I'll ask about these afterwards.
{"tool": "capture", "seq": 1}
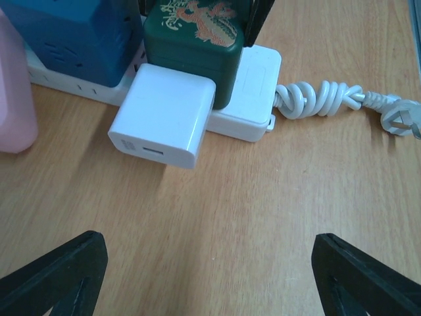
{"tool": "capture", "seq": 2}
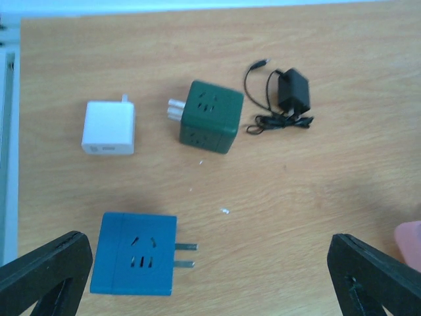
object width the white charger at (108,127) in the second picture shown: 50 millimeters
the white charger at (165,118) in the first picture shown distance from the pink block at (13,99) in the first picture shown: 97 millimeters
